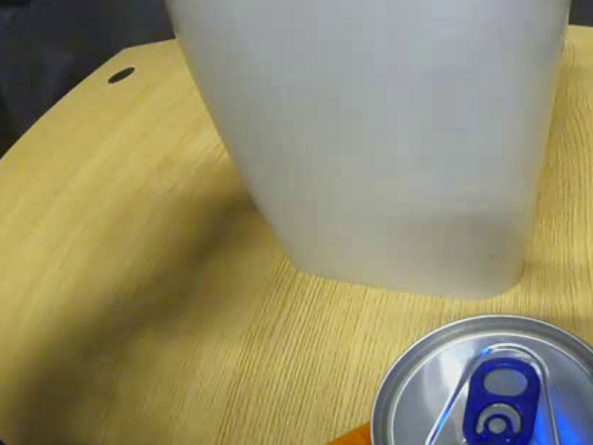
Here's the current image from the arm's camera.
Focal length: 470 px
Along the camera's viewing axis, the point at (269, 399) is 11.1 inches out.
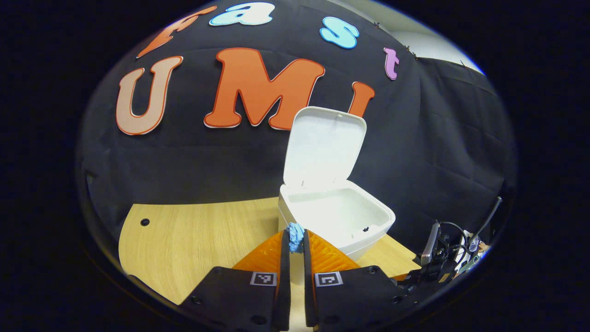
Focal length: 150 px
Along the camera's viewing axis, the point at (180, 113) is 12.6 inches out.
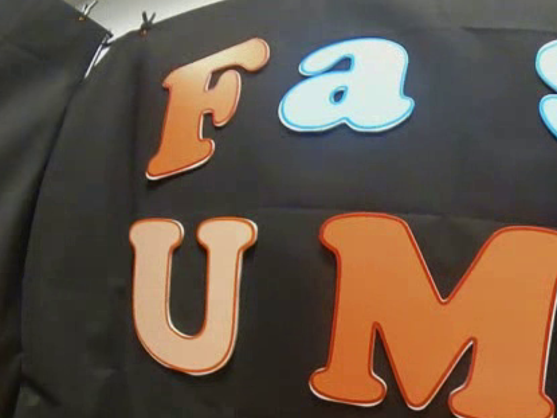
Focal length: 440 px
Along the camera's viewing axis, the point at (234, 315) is 27.0 inches out.
